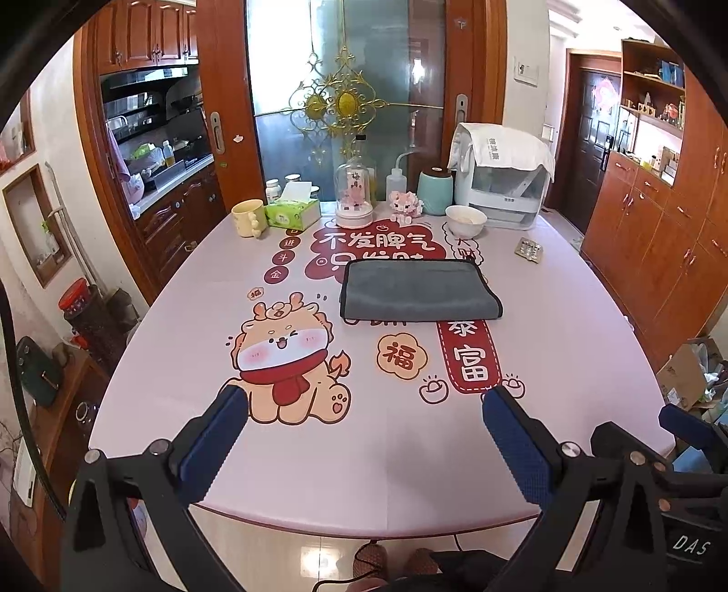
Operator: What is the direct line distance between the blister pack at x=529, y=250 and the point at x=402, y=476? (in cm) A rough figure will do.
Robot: approx. 66 cm
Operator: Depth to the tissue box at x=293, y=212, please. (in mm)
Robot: approx. 714 mm
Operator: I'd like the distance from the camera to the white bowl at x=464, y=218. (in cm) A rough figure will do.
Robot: approx. 71 cm
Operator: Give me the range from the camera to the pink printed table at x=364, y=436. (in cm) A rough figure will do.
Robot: approx. 35 cm
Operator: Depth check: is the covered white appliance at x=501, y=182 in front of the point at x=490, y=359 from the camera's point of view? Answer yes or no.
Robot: no
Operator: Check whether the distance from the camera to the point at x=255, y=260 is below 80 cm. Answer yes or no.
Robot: yes
